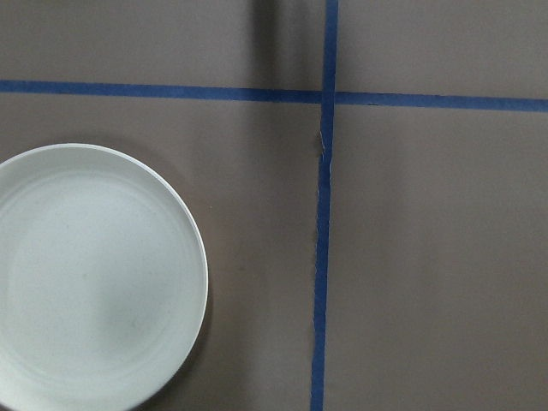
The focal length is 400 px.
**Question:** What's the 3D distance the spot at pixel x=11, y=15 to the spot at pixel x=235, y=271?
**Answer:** approximately 0.275 m

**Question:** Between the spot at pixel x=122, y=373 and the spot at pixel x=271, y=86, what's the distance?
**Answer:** approximately 0.254 m

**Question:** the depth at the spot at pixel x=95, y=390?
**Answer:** approximately 0.307 m

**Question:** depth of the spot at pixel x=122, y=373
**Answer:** approximately 0.308 m

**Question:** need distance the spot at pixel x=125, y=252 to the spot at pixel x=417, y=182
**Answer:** approximately 0.237 m

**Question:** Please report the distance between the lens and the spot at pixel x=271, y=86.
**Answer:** approximately 0.315 m

